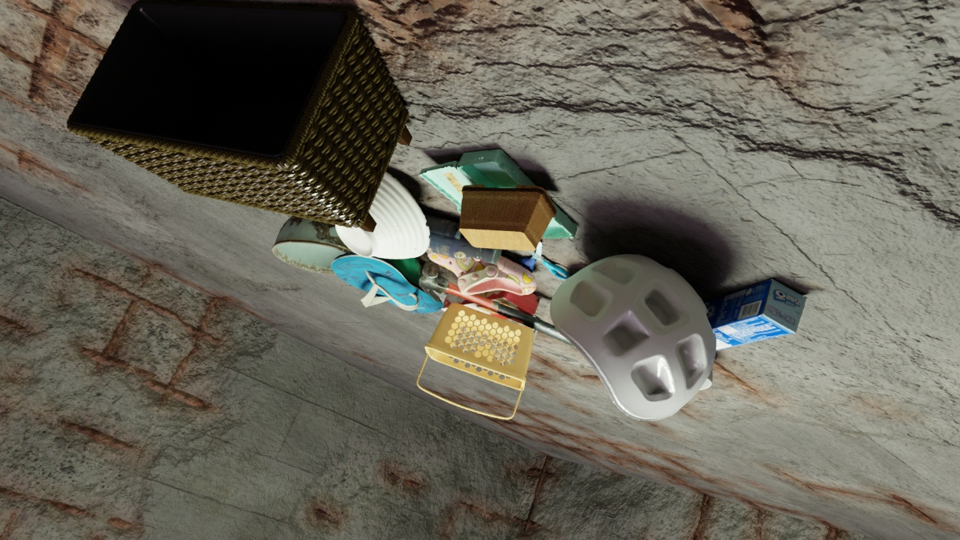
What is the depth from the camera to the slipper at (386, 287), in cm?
124.1
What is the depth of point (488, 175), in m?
0.891
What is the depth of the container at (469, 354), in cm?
123.2
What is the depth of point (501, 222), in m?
0.821
